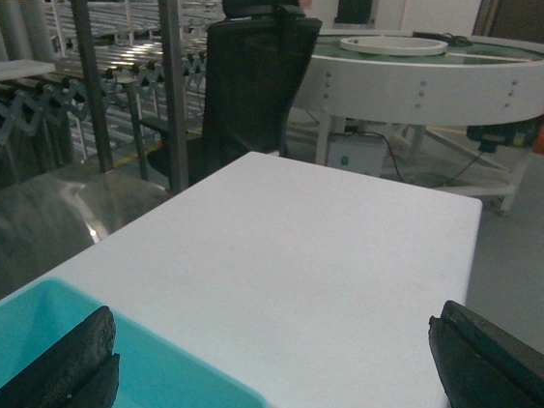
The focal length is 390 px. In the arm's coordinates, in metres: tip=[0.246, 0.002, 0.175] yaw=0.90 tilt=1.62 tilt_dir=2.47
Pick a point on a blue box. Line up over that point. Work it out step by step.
Blue box: pixel (215, 392)
Going straight down, the gripper lands: below the picture
Offset right in the picture ≈ -0.029 m
Offset up in the picture ≈ 0.099 m
Picture right, in the arm's axes = (cos(yaw), sin(yaw)) = (cos(0.90), sin(0.90)) = (0.622, 0.783)
Picture up, in the arm's axes = (-sin(yaw), cos(yaw)) = (-0.783, 0.622)
Move = offset right * picture right + offset up * picture up = -0.029 * (0.622, 0.783) + 0.099 * (-0.783, 0.622) = (-0.096, 0.039) m
Goal = tip + move = (0.246, 0.002) + (-0.096, 0.039) = (0.150, 0.041) m
Distance to move = sqrt((-0.096)^2 + 0.039^2) = 0.104 m
Lined up to begin with (within 0.02 m)? 0.104 >= 0.02, so no
